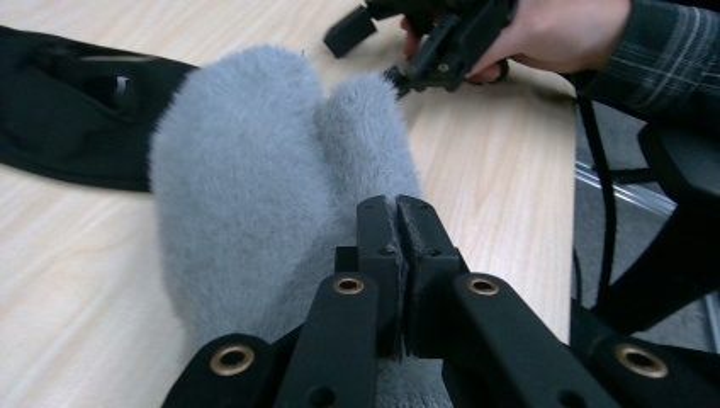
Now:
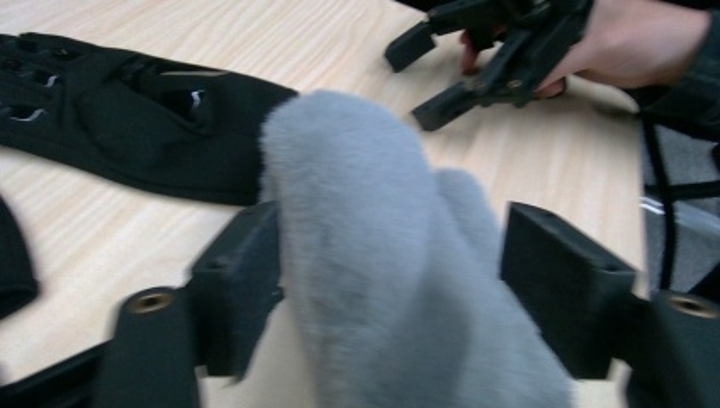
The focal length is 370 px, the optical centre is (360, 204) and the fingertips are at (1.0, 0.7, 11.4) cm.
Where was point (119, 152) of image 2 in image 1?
[34, 141]
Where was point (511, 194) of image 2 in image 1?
[447, 178]
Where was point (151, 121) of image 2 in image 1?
[70, 109]
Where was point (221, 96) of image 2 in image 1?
[146, 82]
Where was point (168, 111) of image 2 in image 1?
[90, 98]
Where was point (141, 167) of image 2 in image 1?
[59, 156]
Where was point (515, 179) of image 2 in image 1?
[452, 163]
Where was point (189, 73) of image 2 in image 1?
[112, 59]
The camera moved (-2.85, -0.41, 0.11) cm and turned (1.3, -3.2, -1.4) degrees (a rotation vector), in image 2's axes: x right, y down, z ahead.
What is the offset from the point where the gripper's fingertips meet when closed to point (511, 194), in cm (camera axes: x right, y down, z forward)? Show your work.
Match in image 1: (447, 178)
Lens distortion: small
Without the rotation = (447, 178) rotated by (-1.3, 3.2, 1.4) degrees = (470, 189)
Disparity in x = 470 − 511 = -41 px
Pixels from centre = 470 − 360 = 110 px
Depth = (focal length × move right − pixels from centre × move ahead) / disparity = (370 × (-2.85) − 110 × 0.11) / (-41) = (-1054.5 − 12.1) / (-41) = -1066.6 / (-41) = 26.0 cm
Right of the camera = (x − centre x) × depth / focal length = (511 − 360) × 26.0 / 370 = 10.6 cm
Down from the camera = (y − centre y) × depth / focal length = (194 − 204) × 26.0 / 370 = -0.7 cm
From the fingertips = (right, down, depth) − fingertips = (10.6, -0.7, 26.0) − (1.0, 0.7, 11.4) = (9.6, -1.4, 14.6) cm
Between the fingers? no
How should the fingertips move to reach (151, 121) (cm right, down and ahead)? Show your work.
Match in image 1: (70, 109)
Lens distortion: small
Without the rotation = (70, 109) rotated by (-1.3, 3.2, 1.4) degrees = (106, 115)
Disparity in x = 106 − 151 = -45 px
Pixels from centre = 106 − 360 = -254 px
Depth = (focal length × move right − pixels from centre × move ahead) / disparity = (370 × (-2.85) − (-254) × 0.11) / (-45) = (-1054.5 − (-27.94)) / (-45) = -1026.56 / (-45) = 22.8 cm
Right of the camera = (x − centre x) × depth / focal length = (151 − 360) × 22.8 / 370 = -12.9 cm
Down from the camera = (y − centre y) × depth / focal length = (121 − 204) × 22.8 / 370 = -5.1 cm
From the fingertips = (right, down, depth) − fingertips = (-12.9, -5.1, 22.8) − (1.0, 0.7, 11.4) = (-13.9, -5.8, 11.4) cm
Between the fingers? no
